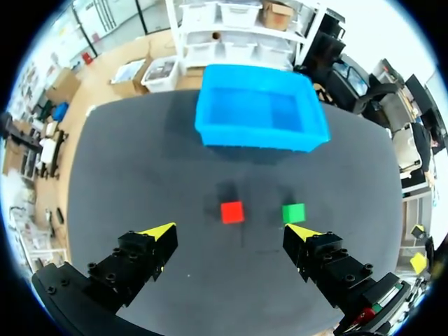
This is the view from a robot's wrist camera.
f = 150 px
Question: how wide would u say the red cube near (231, 212) is
Answer: Somewhere near 3.4 centimetres.

Question: Using depth, how far is the green cube near (293, 212) from the red cube near (231, 212)?
Answer: Somewhere around 10.3 centimetres.

